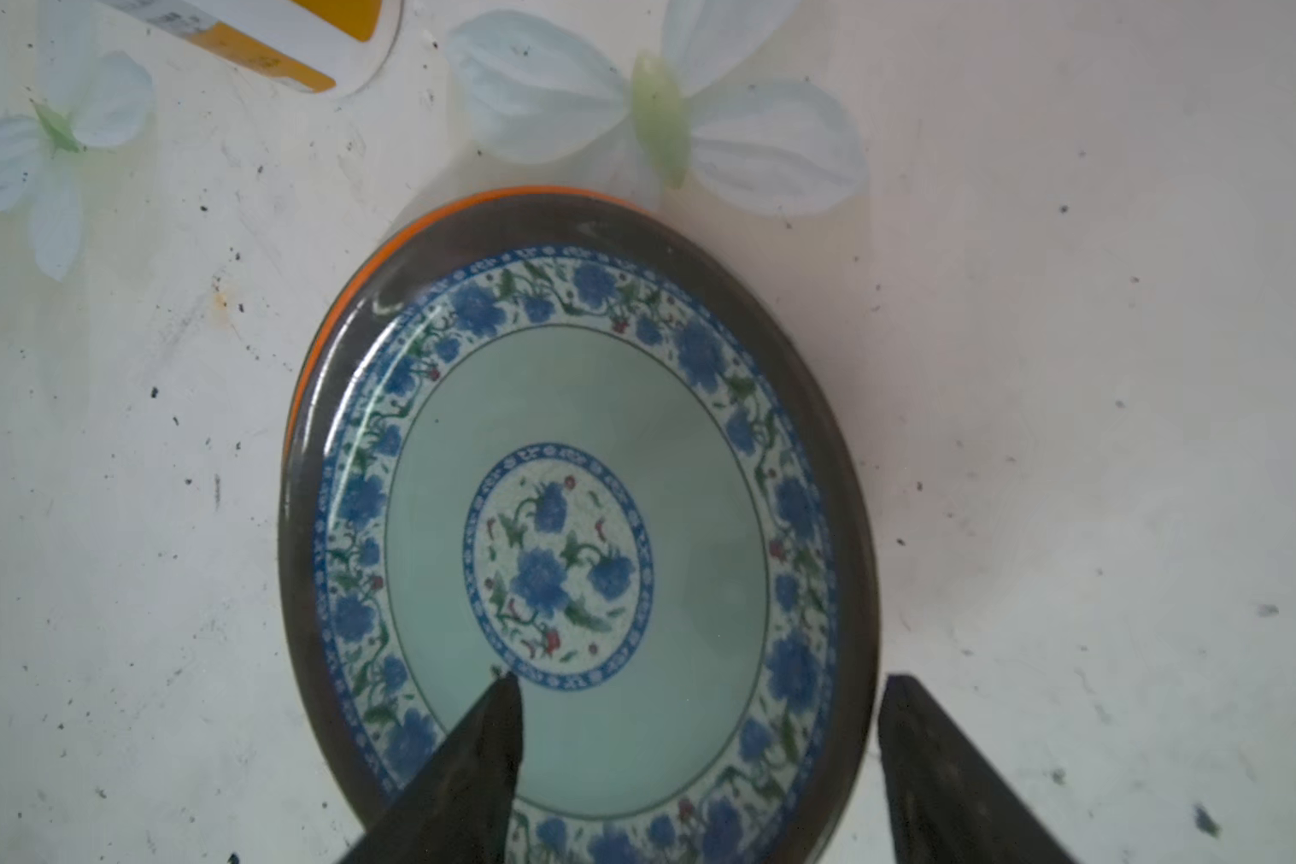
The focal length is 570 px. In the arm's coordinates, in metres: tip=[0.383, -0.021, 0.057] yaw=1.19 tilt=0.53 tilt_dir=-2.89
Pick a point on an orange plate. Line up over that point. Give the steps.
Orange plate: at (322, 336)
Spot straight below the gripper: (744, 620)
Offset right in the picture ~ -0.110 m
Offset up in the picture ~ 0.058 m
Picture right, in the arm's axes = (cos(yaw), sin(yaw)) = (cos(1.19), sin(1.19)) = (0.372, 0.928)
Picture up, in the arm's axes = (-sin(yaw), cos(yaw)) = (-0.928, 0.372)
Move = offset right * picture right + offset up * picture up = -0.110 * (0.372, 0.928) + 0.058 * (-0.928, 0.372) = (-0.095, -0.081) m
New position = tip + move = (0.383, -0.021) + (-0.095, -0.081) = (0.288, -0.102) m
Distance to move = sqrt((-0.095)**2 + (-0.081)**2) = 0.125 m
Lined up to begin with (within 0.02 m)? 0.125 >= 0.02, so no
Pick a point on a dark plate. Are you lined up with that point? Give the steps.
Dark plate: at (857, 566)
Spot straight below the gripper: (744, 620)
Offset right in the picture ~ 0.024 m
Offset up in the picture ~ 0.016 m
Picture right, in the arm's axes = (cos(yaw), sin(yaw)) = (cos(1.19), sin(1.19)) = (0.372, 0.928)
Picture up, in the arm's axes = (-sin(yaw), cos(yaw)) = (-0.928, 0.372)
Move = offset right * picture right + offset up * picture up = 0.024 * (0.372, 0.928) + 0.016 * (-0.928, 0.372) = (-0.006, 0.028) m
New position = tip + move = (0.383, -0.021) + (-0.006, 0.028) = (0.377, 0.007) m
Distance to move = sqrt((-0.006)**2 + 0.028**2) = 0.029 m
Lined up (within 0.02 m)? 0.029 >= 0.02, so no
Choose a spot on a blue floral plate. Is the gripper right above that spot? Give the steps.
Blue floral plate: at (574, 549)
Spot straight below the gripper: (744, 620)
Offset right in the picture ~ -0.044 m
Offset up in the picture ~ 0.009 m
Picture right, in the arm's axes = (cos(yaw), sin(yaw)) = (cos(1.19), sin(1.19)) = (0.372, 0.928)
Picture up, in the arm's axes = (-sin(yaw), cos(yaw)) = (-0.928, 0.372)
Move = offset right * picture right + offset up * picture up = -0.044 * (0.372, 0.928) + 0.009 * (-0.928, 0.372) = (-0.025, -0.037) m
New position = tip + move = (0.383, -0.021) + (-0.025, -0.037) = (0.358, -0.058) m
Distance to move = sqrt((-0.025)**2 + (-0.037)**2) = 0.045 m
Lined up (within 0.02 m)? 0.045 >= 0.02, so no
